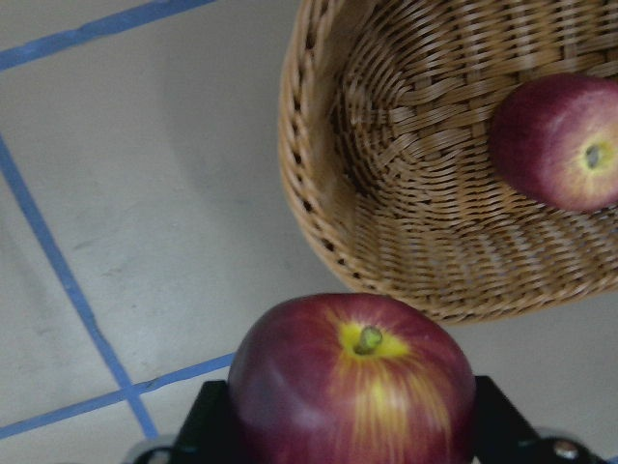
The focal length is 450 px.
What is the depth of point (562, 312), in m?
0.361
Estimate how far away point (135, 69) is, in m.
0.265
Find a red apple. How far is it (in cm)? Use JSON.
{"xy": [344, 377], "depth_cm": 11.8}
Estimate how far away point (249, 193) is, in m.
0.298
